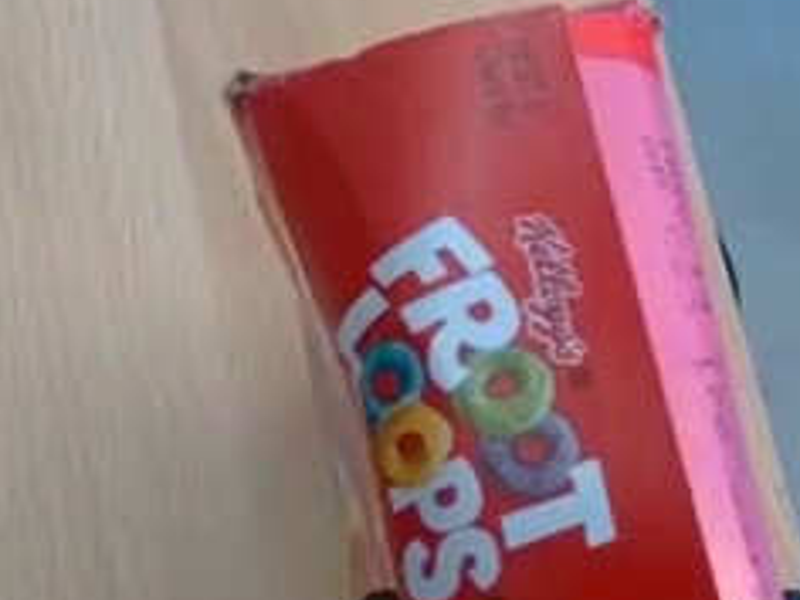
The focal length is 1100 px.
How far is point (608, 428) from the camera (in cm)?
8.5
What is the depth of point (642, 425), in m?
0.085
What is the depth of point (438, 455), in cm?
8.8
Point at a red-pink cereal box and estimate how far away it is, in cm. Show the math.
Position in the image: (544, 584)
Opposite edges: (364, 488), (738, 407)
Size in pixels = √((738 − 364)² + (488 − 407)²) = 383 px
True size ≈ 3.1 cm
Distance = focal length × true size / size in pixels = 1100 × 3.1 / 383 = 8.9 cm
